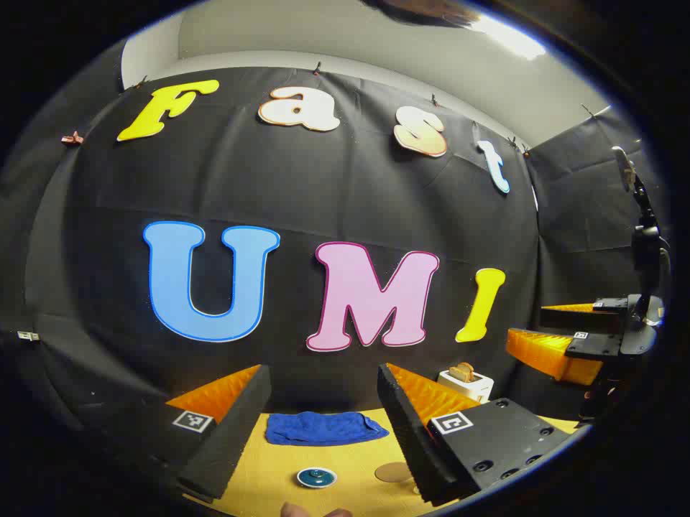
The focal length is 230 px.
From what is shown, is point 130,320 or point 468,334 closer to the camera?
point 130,320

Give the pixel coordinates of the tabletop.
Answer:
(269, 474)

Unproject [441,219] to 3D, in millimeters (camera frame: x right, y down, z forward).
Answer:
(289, -131, 625)

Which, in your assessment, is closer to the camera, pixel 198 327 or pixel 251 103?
pixel 198 327

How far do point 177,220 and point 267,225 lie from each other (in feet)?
0.704

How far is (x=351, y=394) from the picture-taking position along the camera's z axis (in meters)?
0.578

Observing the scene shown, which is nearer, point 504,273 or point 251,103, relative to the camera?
point 251,103

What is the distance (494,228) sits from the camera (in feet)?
2.166

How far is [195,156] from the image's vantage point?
17.04 inches

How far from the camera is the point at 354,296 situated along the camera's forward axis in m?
0.546

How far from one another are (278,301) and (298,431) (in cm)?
45.5

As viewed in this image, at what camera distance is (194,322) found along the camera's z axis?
410mm

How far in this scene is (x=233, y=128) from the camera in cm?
47.4

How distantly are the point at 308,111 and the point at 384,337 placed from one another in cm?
77.6

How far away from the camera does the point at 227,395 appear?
0.092m

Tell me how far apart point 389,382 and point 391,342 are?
19.97 inches

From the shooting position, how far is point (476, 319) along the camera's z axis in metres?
0.646

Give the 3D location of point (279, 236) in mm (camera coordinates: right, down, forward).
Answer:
(-144, -56, 489)
